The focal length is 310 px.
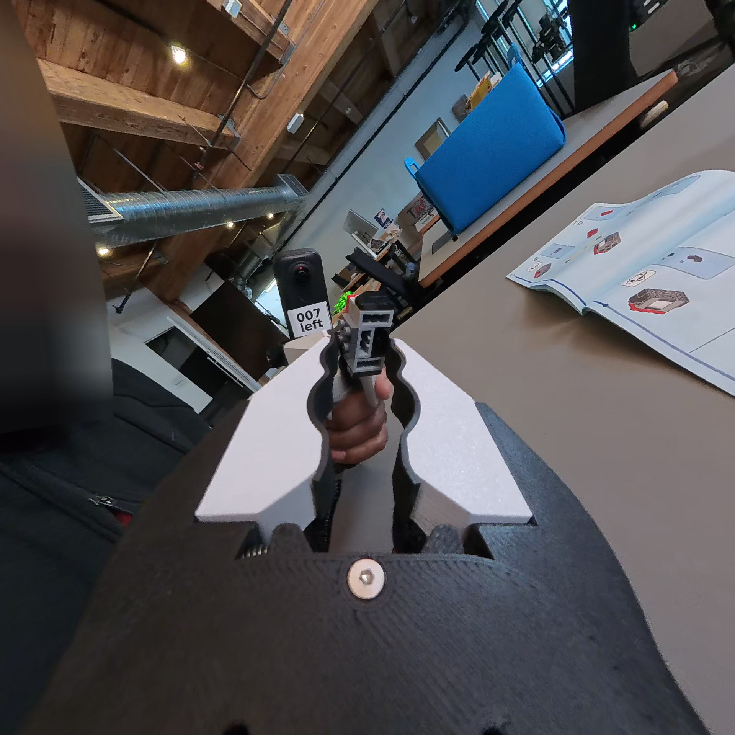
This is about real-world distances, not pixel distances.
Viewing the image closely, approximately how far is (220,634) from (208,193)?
459.8cm

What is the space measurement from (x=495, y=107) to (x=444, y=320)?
0.86 meters

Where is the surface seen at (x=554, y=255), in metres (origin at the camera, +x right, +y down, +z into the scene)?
(0.222, -0.133, 0.365)

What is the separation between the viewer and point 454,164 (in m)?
1.01

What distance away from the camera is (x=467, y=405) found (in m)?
0.09

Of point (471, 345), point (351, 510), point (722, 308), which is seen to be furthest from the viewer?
point (471, 345)

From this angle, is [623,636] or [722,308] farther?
[722,308]

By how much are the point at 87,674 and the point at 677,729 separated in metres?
0.08

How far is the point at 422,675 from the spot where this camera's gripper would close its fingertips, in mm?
125

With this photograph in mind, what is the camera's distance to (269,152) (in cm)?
427.2

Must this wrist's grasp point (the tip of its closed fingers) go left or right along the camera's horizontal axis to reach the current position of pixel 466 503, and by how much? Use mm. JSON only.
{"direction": "right", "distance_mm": 23}

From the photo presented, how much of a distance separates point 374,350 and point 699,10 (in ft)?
15.11

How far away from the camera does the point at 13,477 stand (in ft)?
0.72

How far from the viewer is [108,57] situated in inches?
99.72

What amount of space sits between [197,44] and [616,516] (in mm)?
4687

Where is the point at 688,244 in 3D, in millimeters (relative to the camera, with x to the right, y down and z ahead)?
(214, -82, 205)

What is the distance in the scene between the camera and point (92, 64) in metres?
2.48

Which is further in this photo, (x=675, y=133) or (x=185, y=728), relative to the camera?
(x=675, y=133)

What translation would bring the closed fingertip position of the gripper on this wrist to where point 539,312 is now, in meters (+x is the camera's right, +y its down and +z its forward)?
(0.171, -0.039, 0.151)

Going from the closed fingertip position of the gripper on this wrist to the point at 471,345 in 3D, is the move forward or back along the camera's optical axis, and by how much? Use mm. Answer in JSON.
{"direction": "forward", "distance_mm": 206}

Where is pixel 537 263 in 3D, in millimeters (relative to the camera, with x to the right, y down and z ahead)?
(211, -130, 384)

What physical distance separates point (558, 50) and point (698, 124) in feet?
10.34

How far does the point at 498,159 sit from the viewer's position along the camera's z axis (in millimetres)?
980

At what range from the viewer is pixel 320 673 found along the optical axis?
4.1 centimetres

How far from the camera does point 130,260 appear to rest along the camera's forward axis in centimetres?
433.2

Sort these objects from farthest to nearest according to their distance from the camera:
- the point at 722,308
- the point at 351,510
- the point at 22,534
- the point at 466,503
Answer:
1. the point at 351,510
2. the point at 22,534
3. the point at 722,308
4. the point at 466,503

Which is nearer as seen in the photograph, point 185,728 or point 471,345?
point 185,728
